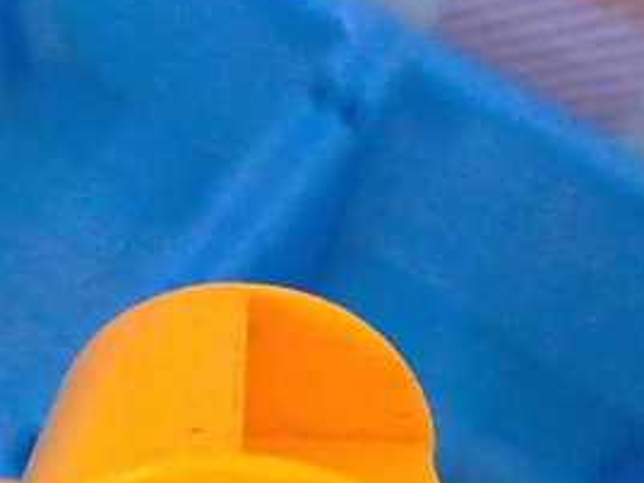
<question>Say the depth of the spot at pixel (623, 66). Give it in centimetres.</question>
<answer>37.9 cm</answer>
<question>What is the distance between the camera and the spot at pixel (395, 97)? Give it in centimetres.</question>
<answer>30.2 cm</answer>
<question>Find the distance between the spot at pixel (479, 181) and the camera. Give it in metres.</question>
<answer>0.315 m</answer>
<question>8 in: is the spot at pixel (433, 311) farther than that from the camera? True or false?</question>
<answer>True</answer>
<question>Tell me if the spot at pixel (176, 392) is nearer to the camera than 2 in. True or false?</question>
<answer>False</answer>
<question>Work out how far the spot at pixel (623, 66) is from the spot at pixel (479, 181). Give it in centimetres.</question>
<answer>10.1 cm</answer>
